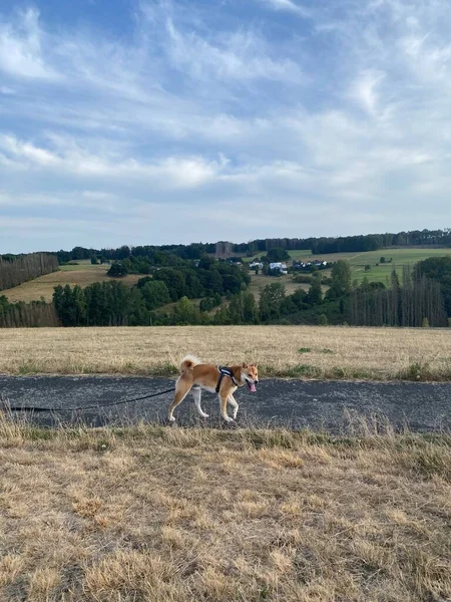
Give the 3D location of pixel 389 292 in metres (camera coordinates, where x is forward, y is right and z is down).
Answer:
(71.69, 27.35, -1.42)

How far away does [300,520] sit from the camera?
389 cm

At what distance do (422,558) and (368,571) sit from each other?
1.41 ft

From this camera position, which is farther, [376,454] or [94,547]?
[376,454]

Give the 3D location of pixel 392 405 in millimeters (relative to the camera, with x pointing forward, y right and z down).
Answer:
(7879, 3061, 1921)

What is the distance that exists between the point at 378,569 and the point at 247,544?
101 centimetres

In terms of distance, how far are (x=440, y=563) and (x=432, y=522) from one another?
657 mm

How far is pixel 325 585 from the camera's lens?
2996mm

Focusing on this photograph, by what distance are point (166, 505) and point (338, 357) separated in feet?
34.2

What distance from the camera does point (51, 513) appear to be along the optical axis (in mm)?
4133

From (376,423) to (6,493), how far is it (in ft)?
16.8

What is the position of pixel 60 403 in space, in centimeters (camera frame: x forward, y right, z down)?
(845, -324, 202)

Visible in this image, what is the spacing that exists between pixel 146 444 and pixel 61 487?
1373 mm

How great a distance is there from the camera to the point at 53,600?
2.94 meters

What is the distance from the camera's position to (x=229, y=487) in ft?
15.0

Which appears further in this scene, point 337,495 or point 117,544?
point 337,495

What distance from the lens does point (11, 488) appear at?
4.59 meters

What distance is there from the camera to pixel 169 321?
65312 millimetres

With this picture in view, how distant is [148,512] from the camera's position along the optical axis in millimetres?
4117

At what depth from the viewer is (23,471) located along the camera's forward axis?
5.07m

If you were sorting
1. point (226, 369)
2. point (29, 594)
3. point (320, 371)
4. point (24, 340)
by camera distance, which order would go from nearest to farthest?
point (29, 594) < point (226, 369) < point (320, 371) < point (24, 340)

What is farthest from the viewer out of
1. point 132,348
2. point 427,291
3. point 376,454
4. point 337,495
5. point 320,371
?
point 427,291

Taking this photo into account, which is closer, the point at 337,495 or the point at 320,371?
the point at 337,495
